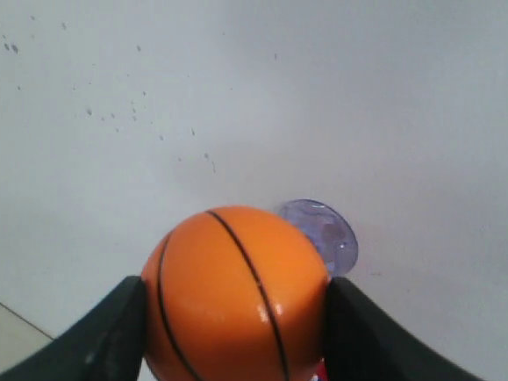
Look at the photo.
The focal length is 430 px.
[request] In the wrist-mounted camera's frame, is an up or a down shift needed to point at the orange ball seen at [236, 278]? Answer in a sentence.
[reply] As shown by the wrist cam, the gripper reaches the orange ball seen at [236, 278] in aim by moving up.
